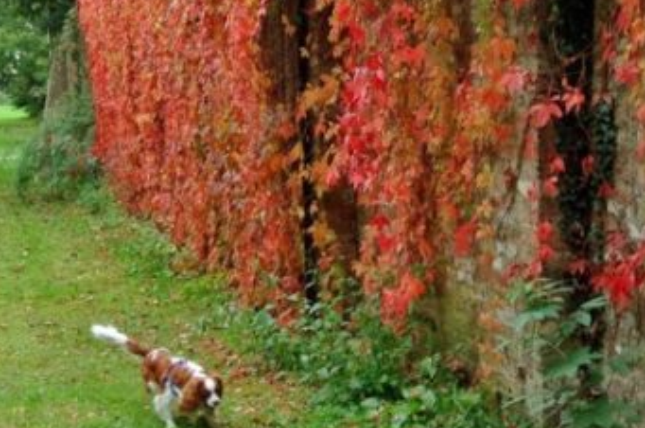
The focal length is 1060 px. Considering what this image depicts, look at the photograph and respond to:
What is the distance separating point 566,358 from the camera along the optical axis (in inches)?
185

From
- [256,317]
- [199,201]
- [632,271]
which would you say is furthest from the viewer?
[199,201]

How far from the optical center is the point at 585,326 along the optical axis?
15.5ft

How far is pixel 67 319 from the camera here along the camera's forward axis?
8676 mm

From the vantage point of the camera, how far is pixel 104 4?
14.3 meters

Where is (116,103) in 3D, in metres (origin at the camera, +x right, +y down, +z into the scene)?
(-2.63, -1.43, 14.20)

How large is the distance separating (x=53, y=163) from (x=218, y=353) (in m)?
10.2

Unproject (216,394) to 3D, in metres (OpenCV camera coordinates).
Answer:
(-0.54, 0.94, 5.64)

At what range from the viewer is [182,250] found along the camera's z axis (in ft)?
34.0

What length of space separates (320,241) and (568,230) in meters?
2.61

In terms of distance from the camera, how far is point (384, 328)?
6320 millimetres

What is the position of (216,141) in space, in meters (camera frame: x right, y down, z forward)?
(-0.86, -0.61, 9.02)

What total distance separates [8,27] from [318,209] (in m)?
29.9

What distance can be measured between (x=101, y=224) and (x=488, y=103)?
8.94 meters

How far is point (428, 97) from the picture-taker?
19.3 ft

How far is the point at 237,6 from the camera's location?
7.39 m

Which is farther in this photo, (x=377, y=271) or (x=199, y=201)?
(x=199, y=201)

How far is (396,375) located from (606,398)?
171 centimetres

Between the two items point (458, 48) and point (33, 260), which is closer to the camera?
point (458, 48)

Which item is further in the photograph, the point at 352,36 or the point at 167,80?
the point at 167,80

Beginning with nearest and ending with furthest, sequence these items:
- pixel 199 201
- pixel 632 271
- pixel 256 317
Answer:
pixel 632 271 < pixel 256 317 < pixel 199 201

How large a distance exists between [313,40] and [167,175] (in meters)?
4.03

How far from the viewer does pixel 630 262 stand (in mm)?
4209
